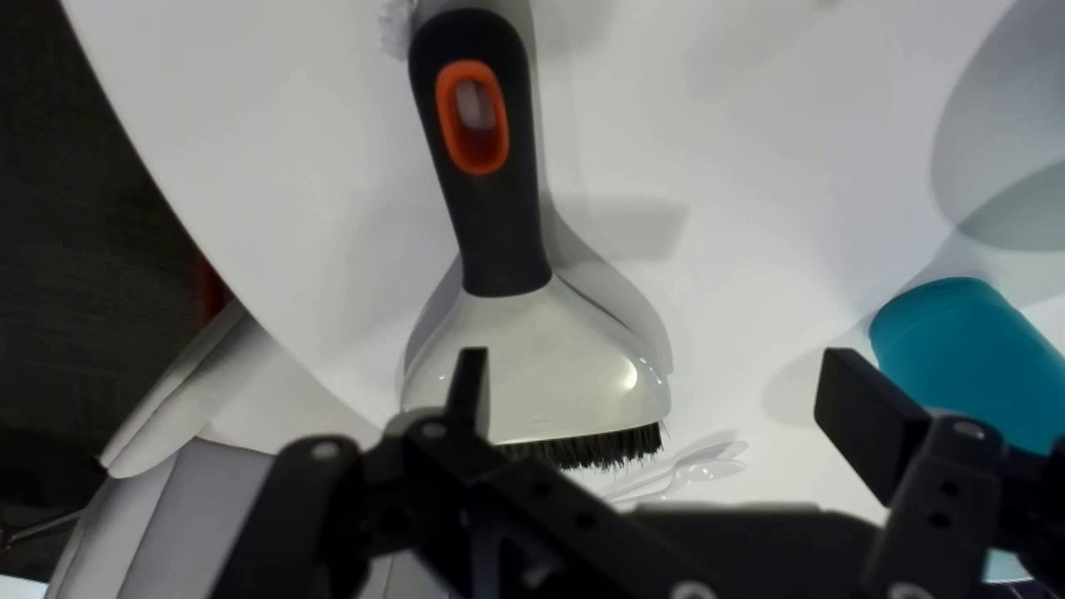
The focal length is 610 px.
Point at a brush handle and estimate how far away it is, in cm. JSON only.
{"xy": [468, 48], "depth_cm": 17.9}
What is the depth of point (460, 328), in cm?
26.7
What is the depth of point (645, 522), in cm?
9.3
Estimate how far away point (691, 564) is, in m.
0.074
